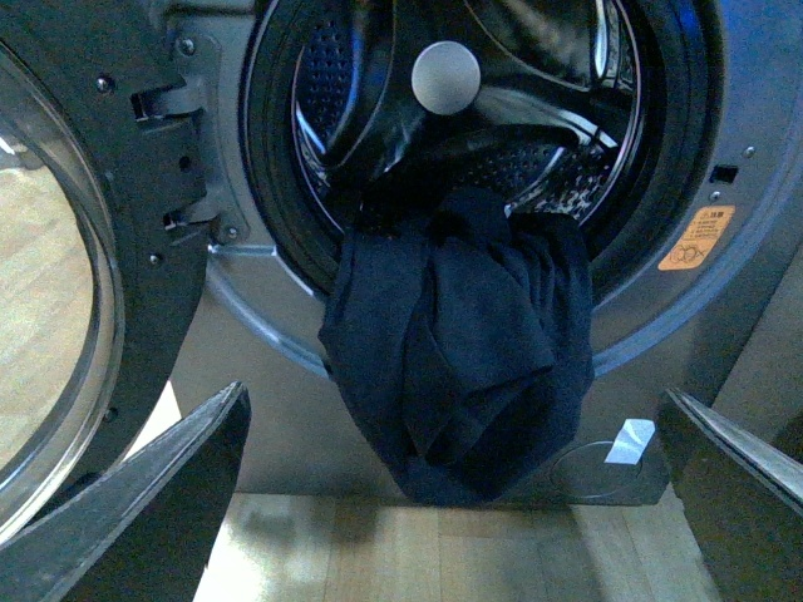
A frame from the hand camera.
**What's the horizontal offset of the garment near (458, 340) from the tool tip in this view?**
The horizontal offset in the image from the tool tip to the garment near (458, 340) is 1.5 inches to the right.

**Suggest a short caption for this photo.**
Dark cloth hanging from an open washer

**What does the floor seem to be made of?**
The floor looks like light-coloured wood or a wood-effect covering.

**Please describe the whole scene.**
A front-loading laundry machine stands with its round door swung open to the left, and a dark blue cloth hangs out over the rim of the drum. An orange label is stuck to the right of the opening. Two dark gripper fingers reach in from the lower corners, above a pale wood-look floor.

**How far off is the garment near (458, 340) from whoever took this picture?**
The estimated depth of the garment near (458, 340) from the camera is 16.7 inches.

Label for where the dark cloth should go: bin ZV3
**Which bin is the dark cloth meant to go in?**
The dark cloth is meant to go in bin ZV3.

